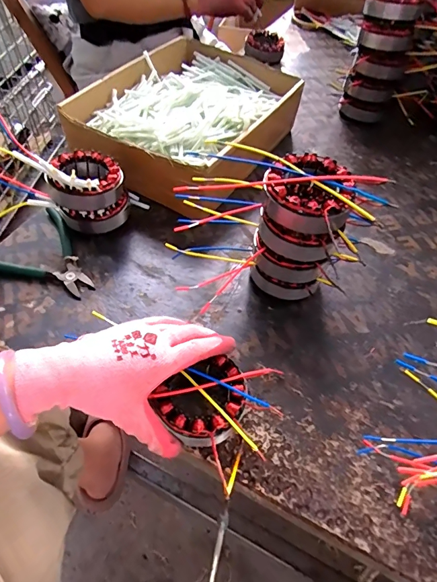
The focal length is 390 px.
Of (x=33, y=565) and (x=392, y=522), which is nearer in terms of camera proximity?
(x=392, y=522)

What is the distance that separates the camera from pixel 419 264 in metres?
0.517

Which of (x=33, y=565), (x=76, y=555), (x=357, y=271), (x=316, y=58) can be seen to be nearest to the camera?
(x=33, y=565)

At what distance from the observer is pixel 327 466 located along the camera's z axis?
0.356 metres

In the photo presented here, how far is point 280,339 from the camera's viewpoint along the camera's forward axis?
436 mm

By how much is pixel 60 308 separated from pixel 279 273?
0.247 meters

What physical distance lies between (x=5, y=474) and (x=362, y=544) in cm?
32.9

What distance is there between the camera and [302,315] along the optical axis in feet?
1.501

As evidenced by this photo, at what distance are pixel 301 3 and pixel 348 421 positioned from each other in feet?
3.501

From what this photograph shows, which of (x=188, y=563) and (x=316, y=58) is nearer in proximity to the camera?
(x=188, y=563)

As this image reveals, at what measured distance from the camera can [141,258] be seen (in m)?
0.490

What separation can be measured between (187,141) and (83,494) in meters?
0.587

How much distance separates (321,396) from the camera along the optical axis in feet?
1.302

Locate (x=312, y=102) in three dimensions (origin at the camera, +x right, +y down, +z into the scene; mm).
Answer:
(183, -369, 763)

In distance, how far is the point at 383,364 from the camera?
425mm

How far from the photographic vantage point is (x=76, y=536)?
79.6cm

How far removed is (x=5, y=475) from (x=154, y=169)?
0.374 meters

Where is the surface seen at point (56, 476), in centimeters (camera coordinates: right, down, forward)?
(-20.7, 23.7, 50.0)

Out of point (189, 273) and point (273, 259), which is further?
point (189, 273)

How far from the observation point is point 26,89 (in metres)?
1.166

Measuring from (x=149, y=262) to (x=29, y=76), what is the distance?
101.0cm

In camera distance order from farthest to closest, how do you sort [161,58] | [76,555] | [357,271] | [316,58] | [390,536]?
[316,58]
[76,555]
[161,58]
[357,271]
[390,536]

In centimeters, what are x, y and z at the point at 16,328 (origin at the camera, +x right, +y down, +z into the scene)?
(-21.8, 4.0, 42.2)
